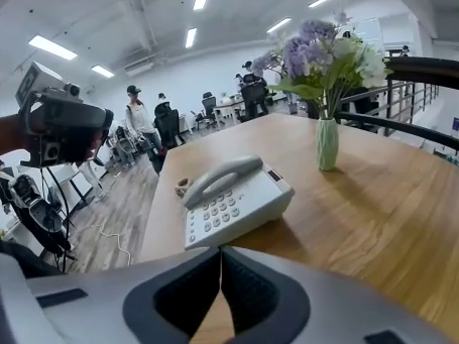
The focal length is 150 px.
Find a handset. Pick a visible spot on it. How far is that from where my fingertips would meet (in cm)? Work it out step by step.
Where the fingertips would meet: at (210, 241), depth ≈ 10.7 cm
Handset: at (239, 166), depth ≈ 31.4 cm
Forward = object depth − fingertip depth = 31.4 − 10.7 = 20.7 cm
Right of the fingertips ≈ 4.7 cm
Down from the fingertips ≈ -6.0 cm
Total distance = √(forward² + right² + down²) = √(20.7² + 4.7² + (-6.0)²) = 22.1 cm
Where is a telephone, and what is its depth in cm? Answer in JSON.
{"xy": [241, 195], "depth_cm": 27.2}
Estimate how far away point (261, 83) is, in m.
2.335
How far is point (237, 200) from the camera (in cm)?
26.8
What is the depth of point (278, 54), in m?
0.232
